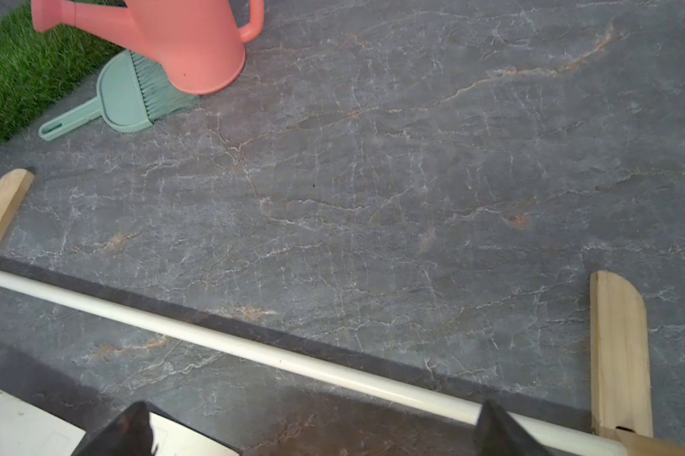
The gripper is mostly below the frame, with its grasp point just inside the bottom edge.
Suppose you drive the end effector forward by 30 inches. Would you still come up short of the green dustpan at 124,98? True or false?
False.
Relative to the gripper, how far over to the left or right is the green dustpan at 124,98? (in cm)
Left: 22.4 centimetres.
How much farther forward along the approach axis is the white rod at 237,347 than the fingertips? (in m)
0.153 metres.
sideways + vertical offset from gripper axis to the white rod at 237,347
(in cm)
Left: 5.9 centimetres, then down: 12.6 centimetres.
